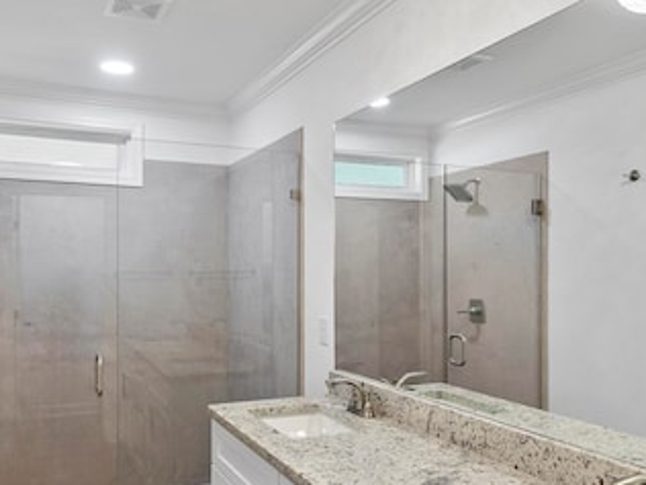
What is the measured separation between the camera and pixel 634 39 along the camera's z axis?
1486 millimetres

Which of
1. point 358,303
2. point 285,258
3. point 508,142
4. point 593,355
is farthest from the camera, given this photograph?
point 285,258

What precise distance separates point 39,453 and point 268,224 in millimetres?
1786

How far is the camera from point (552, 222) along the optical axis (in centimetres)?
171

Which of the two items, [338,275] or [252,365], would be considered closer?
[338,275]

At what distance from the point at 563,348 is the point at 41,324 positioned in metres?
2.63

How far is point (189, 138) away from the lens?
3931 mm

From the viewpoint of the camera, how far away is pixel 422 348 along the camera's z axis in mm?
2247

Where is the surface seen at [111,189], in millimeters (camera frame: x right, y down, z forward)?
(-1194, -293, 3249)

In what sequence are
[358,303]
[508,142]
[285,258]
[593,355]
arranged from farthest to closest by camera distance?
[285,258] > [358,303] > [508,142] > [593,355]

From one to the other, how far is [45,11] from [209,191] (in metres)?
1.38

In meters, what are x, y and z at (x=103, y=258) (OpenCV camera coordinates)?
(-1.22, 0.09, 3.18)

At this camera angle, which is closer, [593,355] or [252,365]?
[593,355]

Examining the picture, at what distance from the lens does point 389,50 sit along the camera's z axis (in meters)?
2.38

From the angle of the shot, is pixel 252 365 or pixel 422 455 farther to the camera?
pixel 252 365

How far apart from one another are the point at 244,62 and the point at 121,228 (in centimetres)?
113

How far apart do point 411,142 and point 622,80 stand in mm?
841

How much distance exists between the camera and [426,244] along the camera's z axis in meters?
2.28

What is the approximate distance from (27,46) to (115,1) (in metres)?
0.76

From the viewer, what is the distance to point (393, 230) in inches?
95.7

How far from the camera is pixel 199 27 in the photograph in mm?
2727

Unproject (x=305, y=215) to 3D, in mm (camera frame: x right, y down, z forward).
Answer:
(-94, -126, 2909)

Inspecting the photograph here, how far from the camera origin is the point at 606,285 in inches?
61.5
